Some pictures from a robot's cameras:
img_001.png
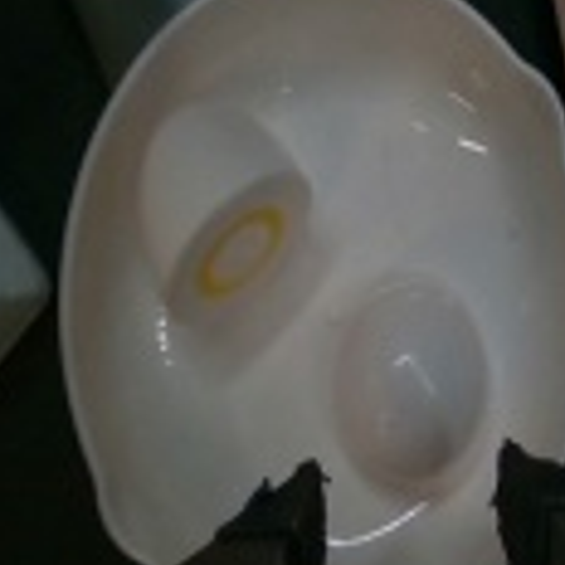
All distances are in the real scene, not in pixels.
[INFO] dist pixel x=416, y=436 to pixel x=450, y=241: 1.5 inches
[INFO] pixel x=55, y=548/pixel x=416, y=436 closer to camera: Pixel x=416, y=436
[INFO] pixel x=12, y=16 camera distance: 8.6 inches
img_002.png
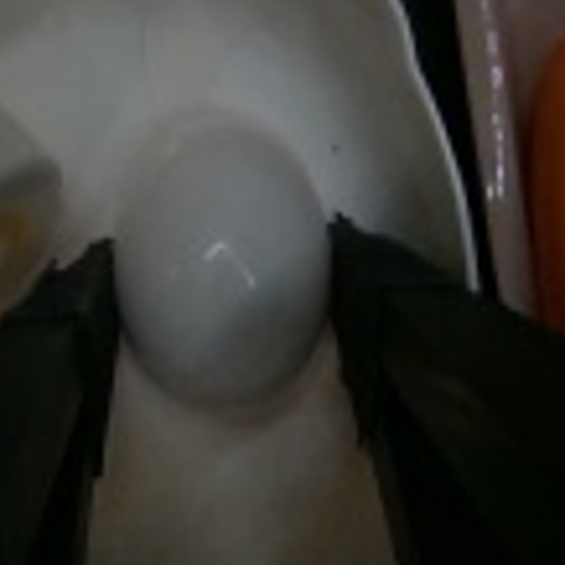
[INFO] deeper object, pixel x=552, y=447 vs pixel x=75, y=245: Pixel x=75, y=245
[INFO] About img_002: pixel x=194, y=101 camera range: 5.4 inches
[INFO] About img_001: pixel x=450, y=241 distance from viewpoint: 7.3 inches
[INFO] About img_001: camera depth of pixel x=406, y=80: 7.3 inches
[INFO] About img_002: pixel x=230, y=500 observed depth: 5.9 inches
